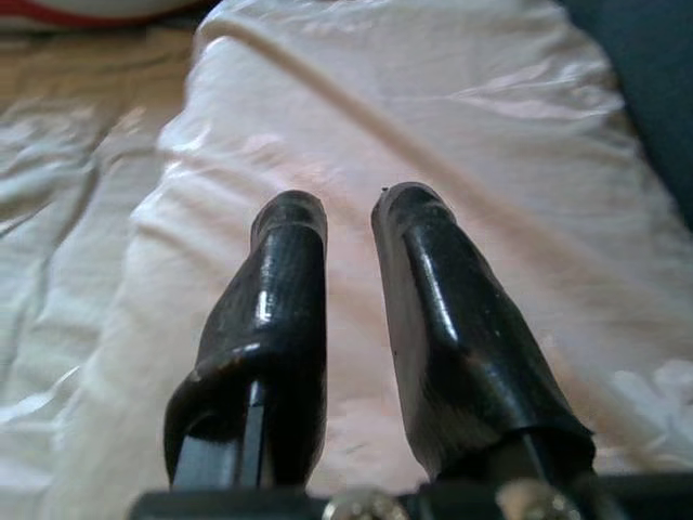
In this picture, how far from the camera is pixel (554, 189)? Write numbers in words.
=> twenty-five centimetres
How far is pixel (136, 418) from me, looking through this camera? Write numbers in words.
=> nineteen centimetres
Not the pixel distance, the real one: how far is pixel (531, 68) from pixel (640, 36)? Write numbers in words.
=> nine centimetres
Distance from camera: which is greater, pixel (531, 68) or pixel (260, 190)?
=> pixel (531, 68)
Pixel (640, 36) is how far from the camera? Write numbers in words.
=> thirty-three centimetres
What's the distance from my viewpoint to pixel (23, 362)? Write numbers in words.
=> thirty-two centimetres
